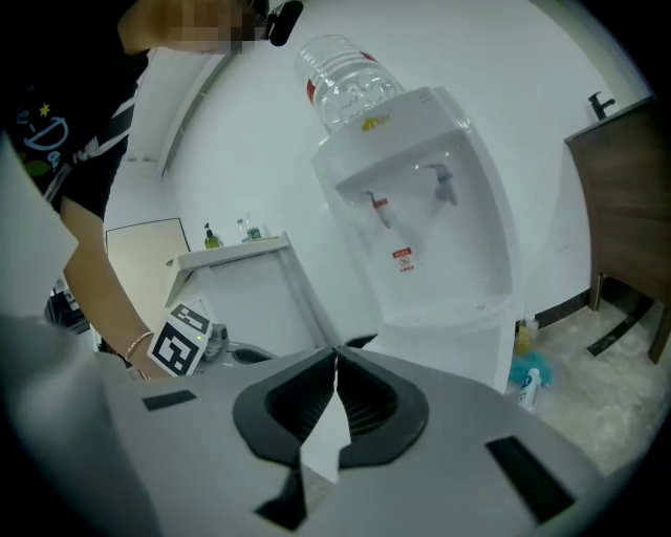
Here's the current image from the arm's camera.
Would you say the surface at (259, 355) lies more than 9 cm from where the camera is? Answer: Yes.
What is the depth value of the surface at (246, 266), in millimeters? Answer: Looks like 607 mm.
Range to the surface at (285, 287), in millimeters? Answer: About 766 mm.
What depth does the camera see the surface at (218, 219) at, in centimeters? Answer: The camera is 101.9 cm from the surface at (218, 219).
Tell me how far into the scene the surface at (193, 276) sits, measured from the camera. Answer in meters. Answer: The camera is 0.435 m from the surface at (193, 276).
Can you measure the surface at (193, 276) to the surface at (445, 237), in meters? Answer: roughly 0.712 m
